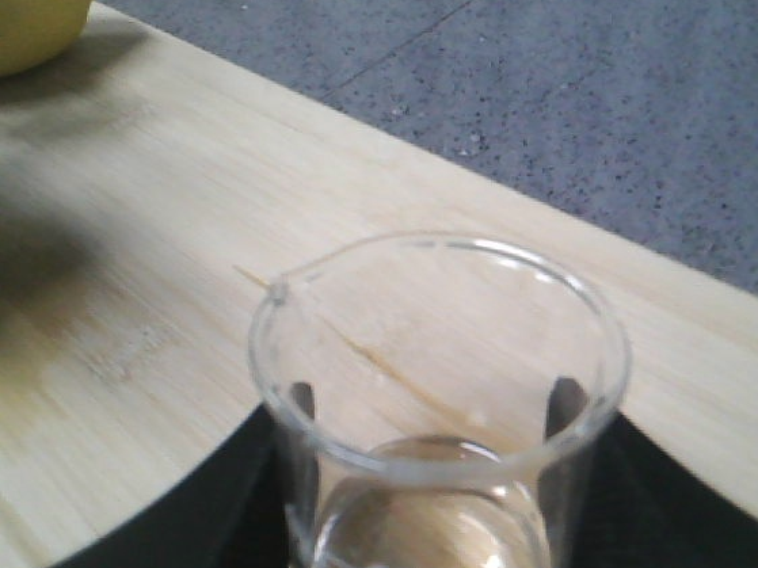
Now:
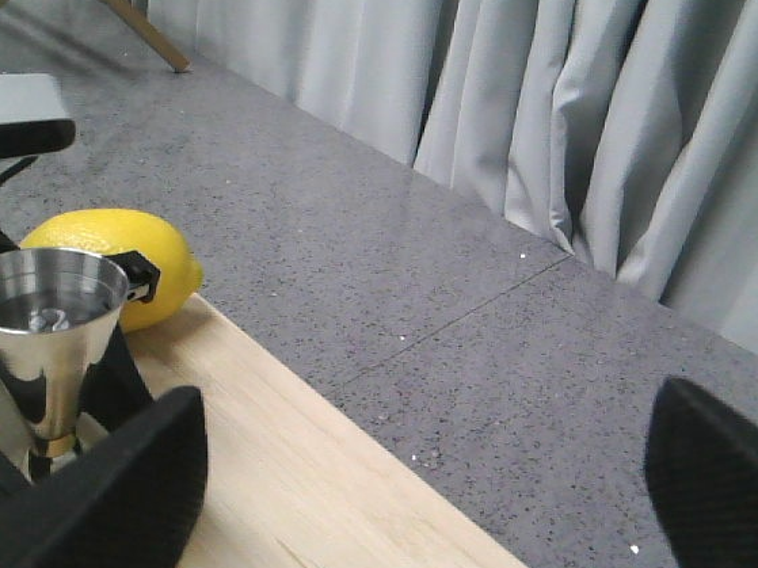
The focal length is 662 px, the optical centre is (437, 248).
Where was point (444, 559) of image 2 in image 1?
[484, 248]
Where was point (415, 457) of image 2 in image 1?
[447, 148]
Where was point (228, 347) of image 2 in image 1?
[167, 63]
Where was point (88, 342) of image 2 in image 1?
moved
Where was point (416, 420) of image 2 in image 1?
[446, 106]
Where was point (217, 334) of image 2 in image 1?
[153, 52]
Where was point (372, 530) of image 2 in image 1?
[373, 232]
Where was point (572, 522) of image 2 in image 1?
[691, 180]
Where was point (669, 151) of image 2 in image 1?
out of view
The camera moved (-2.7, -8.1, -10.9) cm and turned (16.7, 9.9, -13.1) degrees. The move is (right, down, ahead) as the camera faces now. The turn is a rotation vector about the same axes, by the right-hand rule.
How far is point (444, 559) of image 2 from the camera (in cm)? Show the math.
Same point in image 1: (484, 248)
Lens distortion: small
With the camera's turn undone = (484, 248) rotated by (-16.7, -9.9, 13.1) degrees = (345, 444)
Parallax in y = 444 - 559 = -115 px
Pixels from centre = 444 - 248 = 196 px
Depth = (focal length · move down - pixels from centre · move ahead) / parallax = (662 · (-8.1) - 196 · (-10.9)) / (-115) = (-5362.2 - (-2136.4)) / (-115) = -3225.8 / (-115) = 28.1 cm
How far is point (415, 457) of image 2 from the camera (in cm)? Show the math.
Same point in image 1: (447, 148)
Lens distortion: small
With the camera's turn undone = (447, 148) rotated by (-16.7, -9.9, 13.1) degrees = (332, 333)
Parallax in y = 333 - 457 = -124 px
Pixels from centre = 333 - 248 = 85 px
Depth = (focal length · move down - pixels from centre · move ahead) / parallax = (662 · (-8.1) - 85 · (-10.9)) / (-124) = (-5362.2 - (-926.5)) / (-124) = -4435.7 / (-124) = 35.8 cm
